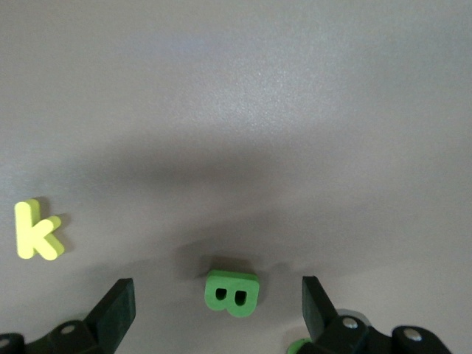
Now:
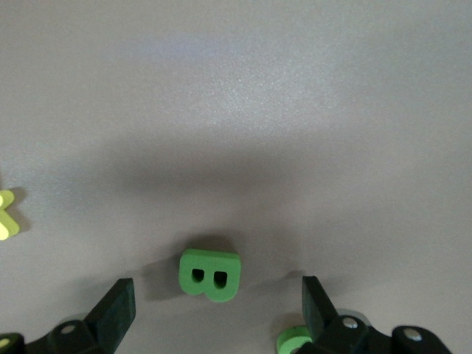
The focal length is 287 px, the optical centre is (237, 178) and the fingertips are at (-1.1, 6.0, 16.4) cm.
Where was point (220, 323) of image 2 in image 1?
[239, 335]
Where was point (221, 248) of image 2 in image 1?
[239, 264]
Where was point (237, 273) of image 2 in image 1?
[256, 292]
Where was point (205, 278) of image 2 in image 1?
[227, 296]
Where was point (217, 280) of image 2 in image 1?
[238, 298]
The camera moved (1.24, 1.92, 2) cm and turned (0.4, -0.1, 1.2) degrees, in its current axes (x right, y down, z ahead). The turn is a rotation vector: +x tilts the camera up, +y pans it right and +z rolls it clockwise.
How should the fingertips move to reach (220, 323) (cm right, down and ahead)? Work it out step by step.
Match in image 1: (239, 335)
Lens distortion: small
With the camera's turn undone = (239, 335) rotated by (-0.4, 0.1, -1.2) degrees = (243, 338)
Shift in x = 243 - 220 = 23 px
Pixels from centre = 243 - 237 = 6 px
Depth = (focal length × move right - pixels from centre × move ahead) / shift = (287 × 1.24 - 6 × 2) / 23 = (355.88 - 12) / 23 = 343.88 / 23 = 15.0 cm
Right of the camera = (x - centre x) × depth / focal length = (220 - 237) × 15.0 / 287 = -0.9 cm
Down from the camera = (y - centre y) × depth / focal length = (323 - 178) × 15.0 / 287 = 7.6 cm
From the fingertips = (right, down, depth) - fingertips = (-0.9, 7.6, 15.0) - (-1.1, 6.0, 16.4) = (0.2, 1.6, -1.4) cm
Between the fingers? maybe
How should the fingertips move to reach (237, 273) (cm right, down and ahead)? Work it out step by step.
Match in image 1: (256, 292)
Lens distortion: small
With the camera's turn undone = (256, 292) rotated by (-0.4, 0.1, -1.2) degrees = (259, 294)
Shift in x = 259 - 237 = 22 px
Pixels from centre = 259 - 237 = 22 px
Depth = (focal length × move right - pixels from centre × move ahead) / shift = (287 × 1.24 - 22 × 2) / 22 = (355.88 - 44) / 22 = 311.88 / 22 = 14.2 cm
Right of the camera = (x - centre x) × depth / focal length = (237 - 237) × 14.2 / 287 = 0.0 cm
Down from the camera = (y - centre y) × depth / focal length = (273 - 178) × 14.2 / 287 = 4.7 cm
From the fingertips = (right, down, depth) - fingertips = (0.0, 4.7, 14.2) - (-1.1, 6.0, 16.4) = (1.1, -1.3, -2.2) cm
Between the fingers? maybe
